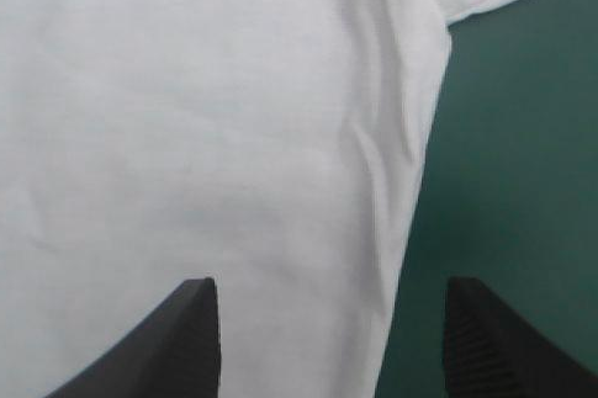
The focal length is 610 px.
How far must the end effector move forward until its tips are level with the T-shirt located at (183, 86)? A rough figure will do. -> About 7 cm along the axis.
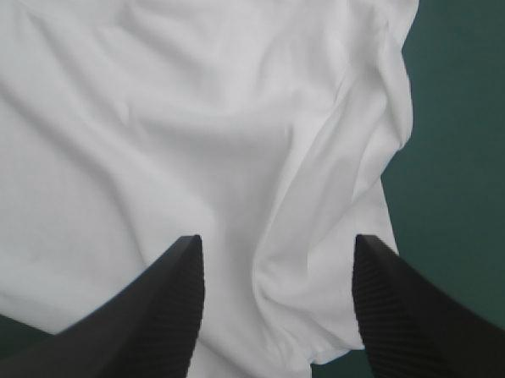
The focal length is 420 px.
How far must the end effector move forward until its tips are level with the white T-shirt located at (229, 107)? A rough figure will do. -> About 16 cm along the axis.
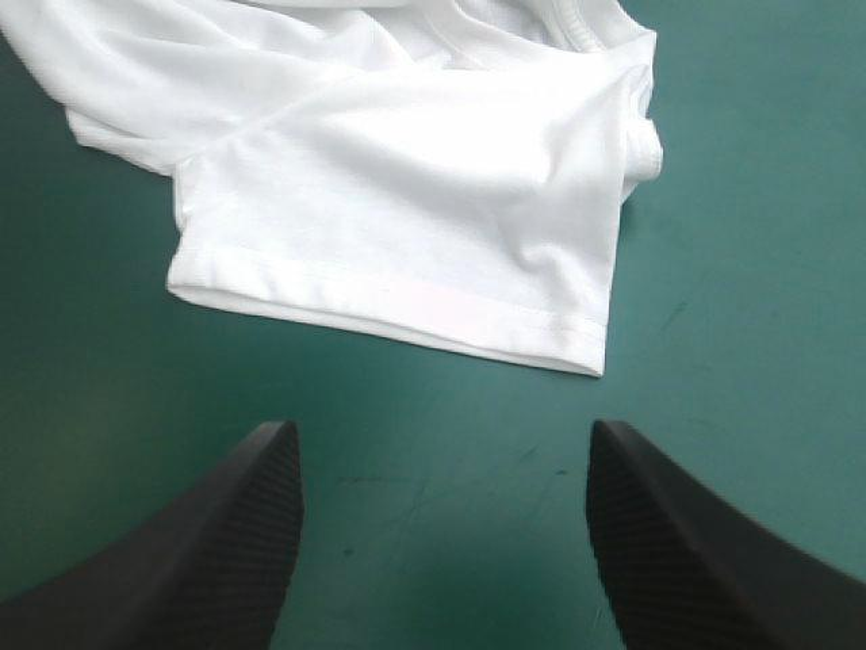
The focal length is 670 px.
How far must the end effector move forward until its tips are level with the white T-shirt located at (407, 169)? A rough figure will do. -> About 19 cm along the axis.
